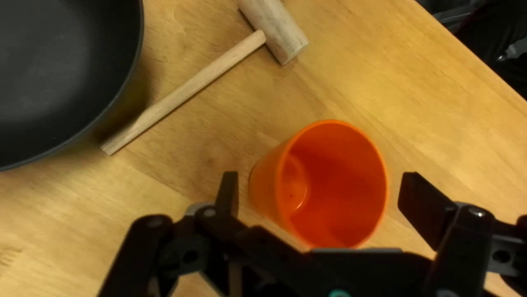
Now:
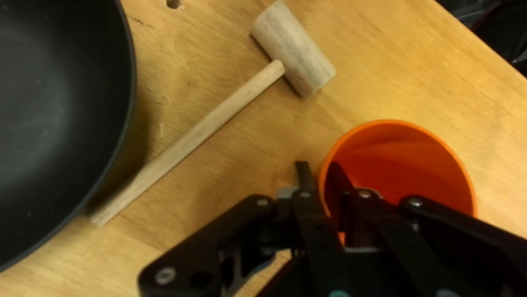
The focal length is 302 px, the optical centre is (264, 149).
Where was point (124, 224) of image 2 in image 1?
[128, 156]
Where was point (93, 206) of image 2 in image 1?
[103, 138]
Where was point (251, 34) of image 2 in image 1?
[239, 9]
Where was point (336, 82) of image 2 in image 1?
[311, 53]
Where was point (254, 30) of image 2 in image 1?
[241, 4]
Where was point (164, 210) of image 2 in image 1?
[160, 148]
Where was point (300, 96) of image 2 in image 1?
[279, 63]
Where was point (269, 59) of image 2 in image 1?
[253, 29]
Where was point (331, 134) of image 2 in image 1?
[305, 97]
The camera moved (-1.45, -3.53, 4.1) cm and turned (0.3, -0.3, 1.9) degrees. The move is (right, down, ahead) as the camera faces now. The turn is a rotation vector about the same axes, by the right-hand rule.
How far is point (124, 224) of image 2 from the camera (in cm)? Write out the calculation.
In image 1: (128, 156)
Lens distortion: small
Without the rotation = (128, 156) rotated by (-0.3, 0.3, -1.9) degrees = (130, 162)
Shift in y = 162 − 224 = -62 px
Pixels from centre = 162 − 149 = 13 px
Depth = (focal length × move down − pixels from centre × move ahead) ÷ shift = (302 × (-3.53) − 13 × 4.1) ÷ (-62) = (-1066.06 − 53.3) ÷ (-62) = -1119.36 ÷ (-62) = 18.1 cm
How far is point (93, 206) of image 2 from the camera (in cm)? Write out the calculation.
In image 1: (103, 138)
Lens distortion: small
Without the rotation = (103, 138) rotated by (-0.3, 0.3, -1.9) degrees = (105, 145)
Shift in y = 145 − 206 = -61 px
Pixels from centre = 145 − 149 = -4 px
Depth = (focal length × move down − pixels from centre × move ahead) ÷ shift = (302 × (-3.53) − (-4) × 4.1) ÷ (-61) = (-1066.06 − (-16.4)) ÷ (-61) = -1049.66 ÷ (-61) = 17.2 cm
